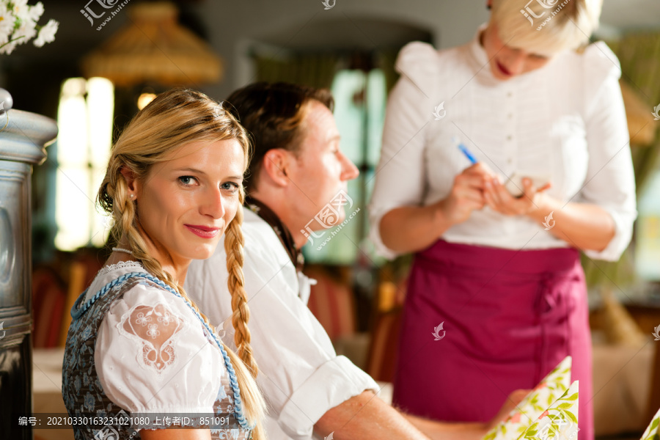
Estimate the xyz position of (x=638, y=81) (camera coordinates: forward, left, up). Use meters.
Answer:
(5.43, -2.53, 1.14)

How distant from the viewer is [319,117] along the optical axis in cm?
121

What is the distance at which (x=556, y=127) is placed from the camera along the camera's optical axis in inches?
61.6

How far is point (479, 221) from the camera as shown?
1589 mm

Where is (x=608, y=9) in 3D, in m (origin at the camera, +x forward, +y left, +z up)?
(5.04, -2.12, 1.61)

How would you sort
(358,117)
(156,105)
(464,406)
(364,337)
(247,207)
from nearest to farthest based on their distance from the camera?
(156,105) → (247,207) → (464,406) → (364,337) → (358,117)

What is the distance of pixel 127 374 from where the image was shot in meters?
0.78

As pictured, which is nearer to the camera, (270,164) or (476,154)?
(270,164)

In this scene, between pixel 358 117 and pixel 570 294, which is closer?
pixel 570 294

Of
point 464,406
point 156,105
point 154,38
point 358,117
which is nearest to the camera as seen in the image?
point 156,105

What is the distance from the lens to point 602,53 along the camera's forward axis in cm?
157

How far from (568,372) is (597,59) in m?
0.82

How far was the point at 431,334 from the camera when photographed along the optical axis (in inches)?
62.1

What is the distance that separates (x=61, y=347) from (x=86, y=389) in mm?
1981

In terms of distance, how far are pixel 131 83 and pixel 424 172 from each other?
4.12 meters

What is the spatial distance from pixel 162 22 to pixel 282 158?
4.00 m

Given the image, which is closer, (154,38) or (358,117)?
(154,38)

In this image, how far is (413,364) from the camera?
1.59 metres

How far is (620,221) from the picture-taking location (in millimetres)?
1574

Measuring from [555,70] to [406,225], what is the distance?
52cm

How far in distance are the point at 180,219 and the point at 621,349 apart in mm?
2875

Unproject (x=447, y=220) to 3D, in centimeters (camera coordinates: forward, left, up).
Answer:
(148, -26, 0)

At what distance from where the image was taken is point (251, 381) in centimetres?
91
